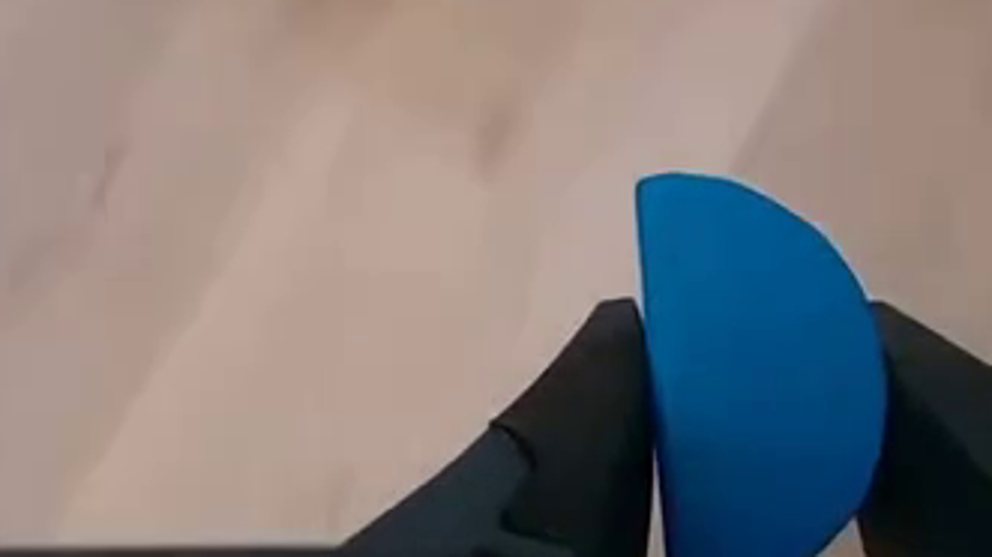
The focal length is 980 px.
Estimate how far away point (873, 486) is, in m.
0.083
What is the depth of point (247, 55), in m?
0.240
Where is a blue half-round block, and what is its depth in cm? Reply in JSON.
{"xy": [762, 333], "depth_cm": 8.6}
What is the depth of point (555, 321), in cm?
21.7
